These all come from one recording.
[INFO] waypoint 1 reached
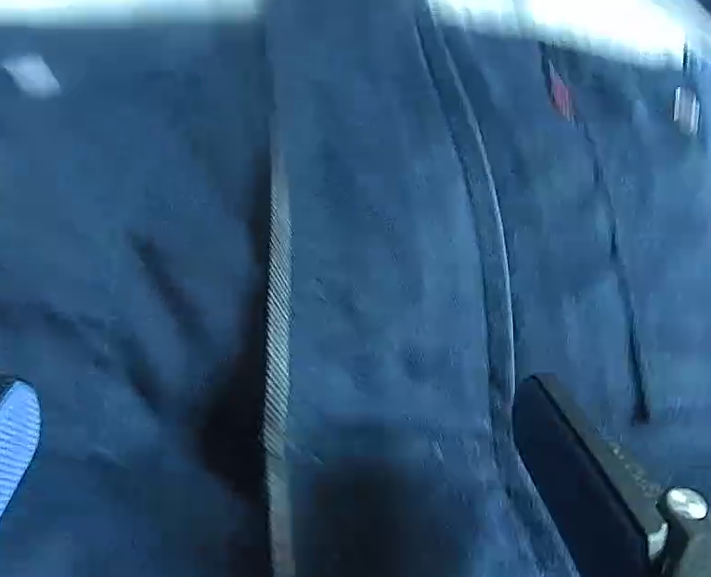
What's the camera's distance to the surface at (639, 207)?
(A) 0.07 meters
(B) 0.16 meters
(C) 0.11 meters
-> B
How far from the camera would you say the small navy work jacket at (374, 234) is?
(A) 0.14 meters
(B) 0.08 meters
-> A
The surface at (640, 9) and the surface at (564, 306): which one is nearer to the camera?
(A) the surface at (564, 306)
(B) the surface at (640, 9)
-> A
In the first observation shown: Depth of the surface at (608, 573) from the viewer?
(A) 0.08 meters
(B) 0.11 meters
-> A
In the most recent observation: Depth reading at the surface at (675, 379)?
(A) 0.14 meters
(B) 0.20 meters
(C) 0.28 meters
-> A
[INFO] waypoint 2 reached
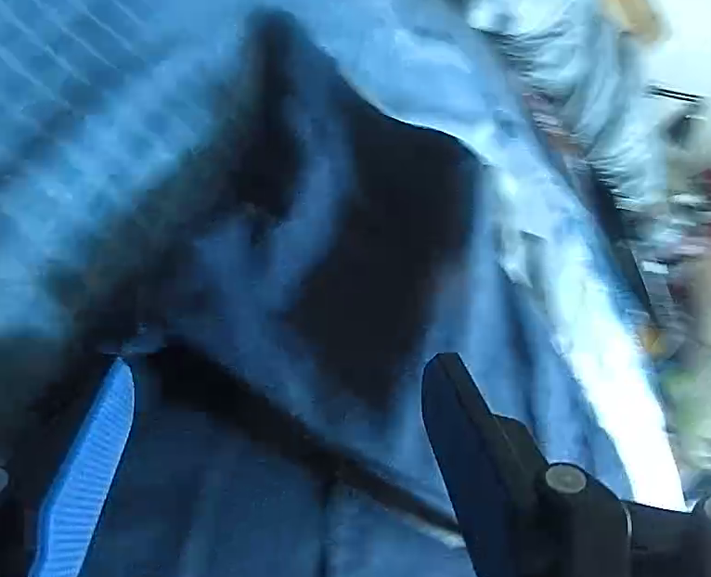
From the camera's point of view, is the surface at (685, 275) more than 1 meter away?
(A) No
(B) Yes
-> B
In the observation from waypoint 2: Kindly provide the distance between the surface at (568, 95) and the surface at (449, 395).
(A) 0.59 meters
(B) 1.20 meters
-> B
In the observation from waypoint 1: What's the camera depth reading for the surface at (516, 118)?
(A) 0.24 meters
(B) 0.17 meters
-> B
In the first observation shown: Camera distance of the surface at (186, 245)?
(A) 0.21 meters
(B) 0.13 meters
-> B
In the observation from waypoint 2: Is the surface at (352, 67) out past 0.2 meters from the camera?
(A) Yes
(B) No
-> A
